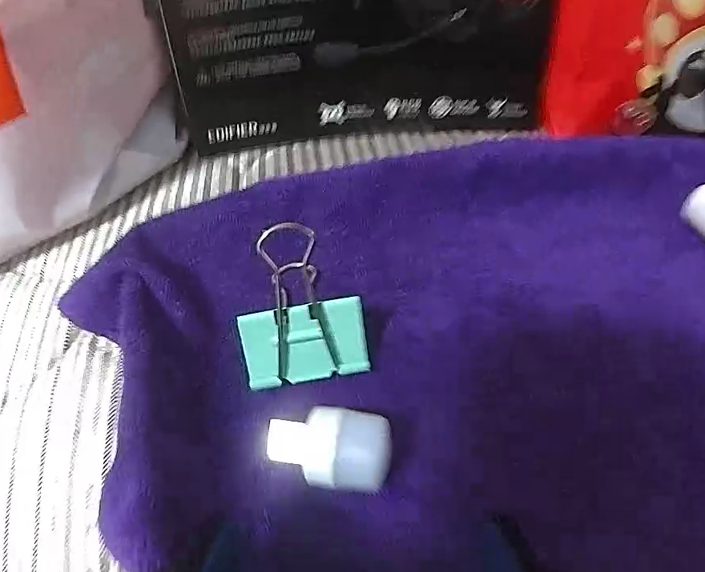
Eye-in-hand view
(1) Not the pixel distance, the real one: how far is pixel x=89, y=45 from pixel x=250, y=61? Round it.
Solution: about 3 inches
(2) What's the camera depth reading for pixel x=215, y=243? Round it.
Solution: about 7 inches
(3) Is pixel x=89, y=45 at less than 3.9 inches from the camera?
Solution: nope
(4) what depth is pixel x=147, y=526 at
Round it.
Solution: about 4 inches
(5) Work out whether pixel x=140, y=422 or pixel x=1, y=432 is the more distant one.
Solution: pixel x=1, y=432
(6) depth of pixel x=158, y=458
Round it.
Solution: about 5 inches
